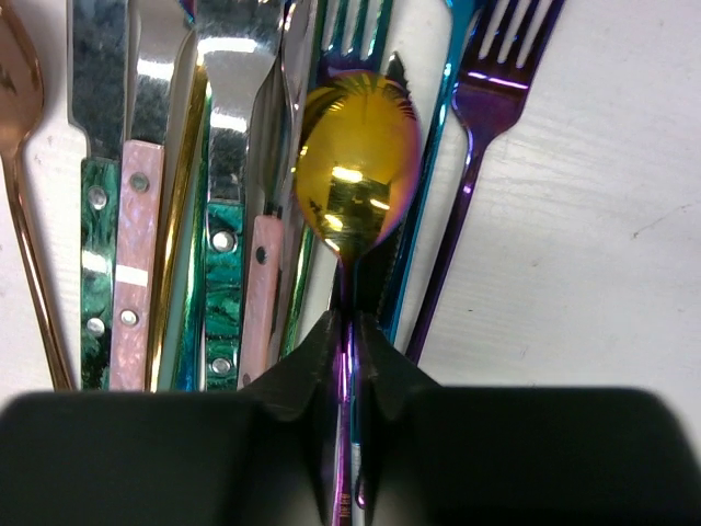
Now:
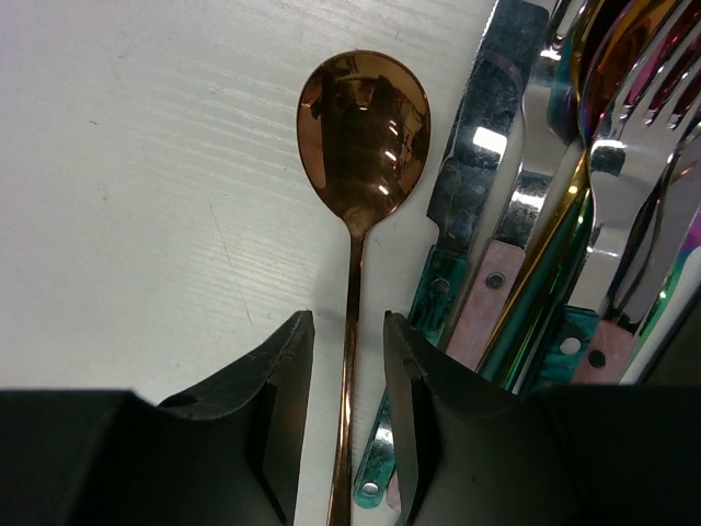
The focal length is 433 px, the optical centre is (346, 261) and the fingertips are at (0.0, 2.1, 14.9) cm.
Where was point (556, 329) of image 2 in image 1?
[206, 224]
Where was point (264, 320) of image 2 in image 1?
out of view
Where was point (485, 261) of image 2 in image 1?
[125, 163]
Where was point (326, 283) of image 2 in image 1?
out of view
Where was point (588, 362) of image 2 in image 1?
[256, 260]
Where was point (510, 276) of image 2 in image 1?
[153, 175]
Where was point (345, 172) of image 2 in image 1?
out of view
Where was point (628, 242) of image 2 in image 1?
[253, 119]
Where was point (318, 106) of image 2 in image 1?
out of view
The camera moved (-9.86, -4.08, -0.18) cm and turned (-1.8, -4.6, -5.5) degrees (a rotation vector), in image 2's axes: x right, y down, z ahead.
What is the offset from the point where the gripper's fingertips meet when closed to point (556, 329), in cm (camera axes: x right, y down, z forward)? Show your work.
Same point in image 1: (206, 224)
Lens distortion: small
Corrected for the turn = (206, 224) rotated by (1.8, 4.6, 5.5) degrees = (248, 200)
Disparity in x = 248 - 556 = -308 px
Pixels from centre = 248 - 346 = -98 px
Depth = (focal length · move right - pixels from centre · move ahead) / disparity = (433 · (-9.86) - (-98) · (-0.18)) / (-308) = (-4269.38 - 17.64) / (-308) = -4287.02 / (-308) = 13.9 cm
Right of the camera = (x - centre x) · depth / focal length = (556 - 346) · 13.9 / 433 = 6.7 cm
Down from the camera = (y - centre y) · depth / focal length = (329 - 261) · 13.9 / 433 = 2.2 cm
Offset = (right, down, depth) - fingertips = (6.7, 2.2, 13.9) - (0.0, 2.1, 14.9) = (6.7, 0.1, -1.0) cm
Between the fingers? no
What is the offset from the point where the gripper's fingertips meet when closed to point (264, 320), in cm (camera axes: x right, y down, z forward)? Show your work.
Same point in image 1: out of view, so can't triangulate
Depth ≈ 16.3 cm
Right of the camera = (x - centre x) · depth / focal length = (264 - 346) · 16.3 / 433 = -3.1 cm
Down from the camera = (y - centre y) · depth / focal length = (320 - 261) · 16.3 / 433 = 2.2 cm
Offset = (right, down, depth) - fingertips = (-3.1, 2.2, 16.3) - (0.0, 2.1, 14.9) = (-3.1, 0.1, 1.4) cm
Between the fingers? maybe
